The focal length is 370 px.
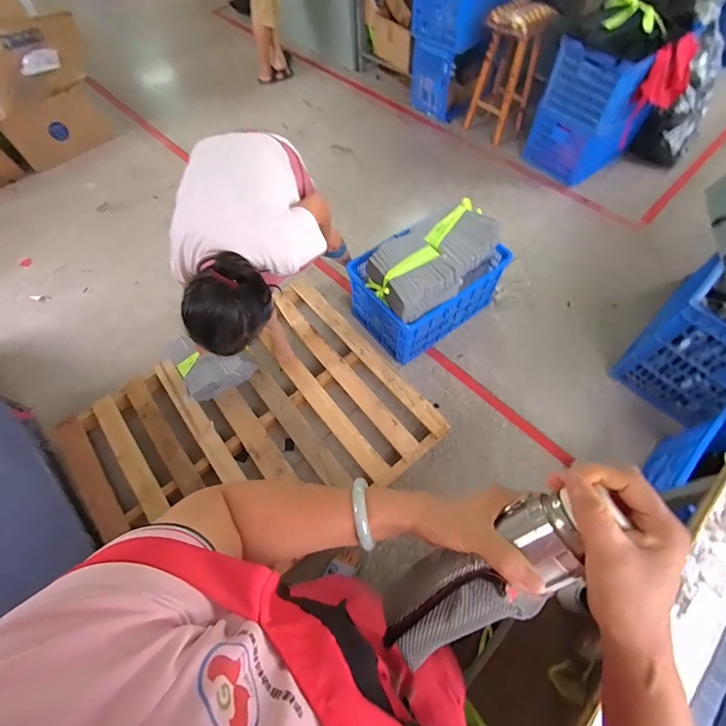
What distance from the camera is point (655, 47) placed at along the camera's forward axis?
163.5cm

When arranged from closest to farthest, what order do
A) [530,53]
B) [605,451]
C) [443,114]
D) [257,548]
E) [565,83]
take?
[257,548], [605,451], [565,83], [530,53], [443,114]

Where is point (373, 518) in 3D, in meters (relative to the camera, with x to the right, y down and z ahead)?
(0.010, 0.152, 0.364)

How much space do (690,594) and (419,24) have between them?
2716 millimetres

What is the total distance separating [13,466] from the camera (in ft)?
5.260

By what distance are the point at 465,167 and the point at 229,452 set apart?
2.003 m

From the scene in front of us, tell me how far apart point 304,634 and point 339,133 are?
2637mm

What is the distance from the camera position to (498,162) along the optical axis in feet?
7.025

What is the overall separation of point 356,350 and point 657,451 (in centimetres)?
116.6

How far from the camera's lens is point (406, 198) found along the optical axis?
7.548 ft

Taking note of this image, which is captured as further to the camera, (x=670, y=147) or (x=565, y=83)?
(x=670, y=147)

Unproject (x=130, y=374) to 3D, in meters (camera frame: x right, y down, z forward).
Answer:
(-1.096, 0.052, 1.748)

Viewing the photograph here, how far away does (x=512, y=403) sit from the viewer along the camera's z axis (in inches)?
62.14

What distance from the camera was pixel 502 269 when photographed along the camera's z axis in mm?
1503

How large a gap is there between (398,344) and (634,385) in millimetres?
957

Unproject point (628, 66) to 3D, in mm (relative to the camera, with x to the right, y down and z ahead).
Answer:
(1135, -1267, 1584)

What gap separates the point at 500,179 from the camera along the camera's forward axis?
82.09 inches

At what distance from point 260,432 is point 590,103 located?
2.086 metres

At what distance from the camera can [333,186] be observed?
2408mm

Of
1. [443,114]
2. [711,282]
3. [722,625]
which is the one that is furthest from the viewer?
[443,114]

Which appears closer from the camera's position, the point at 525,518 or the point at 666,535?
the point at 666,535

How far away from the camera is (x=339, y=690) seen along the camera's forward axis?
24.3 cm

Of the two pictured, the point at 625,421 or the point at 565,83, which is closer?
the point at 625,421
